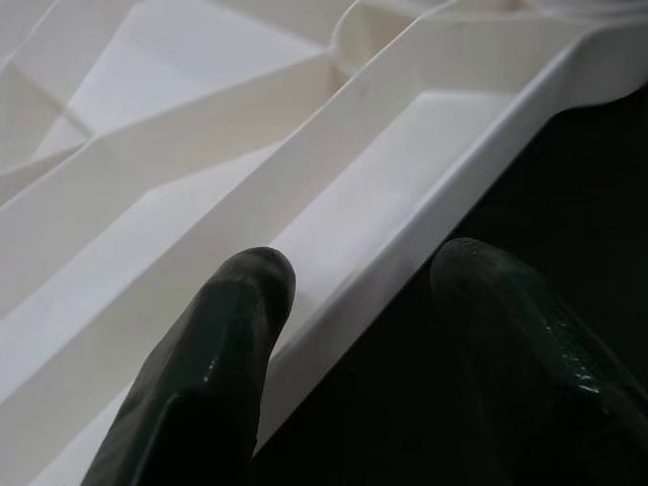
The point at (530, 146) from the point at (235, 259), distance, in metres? Approximately 0.123 metres.
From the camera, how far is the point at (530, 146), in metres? Somewhere near 0.154 metres.
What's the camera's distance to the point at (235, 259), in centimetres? Its depth is about 8.8 centimetres.
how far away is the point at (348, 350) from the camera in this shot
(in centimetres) Maybe 12.6 centimetres.
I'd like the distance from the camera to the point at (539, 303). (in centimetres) Roughly 6.6 centimetres from the viewpoint.
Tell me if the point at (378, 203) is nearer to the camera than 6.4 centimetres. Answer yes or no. No
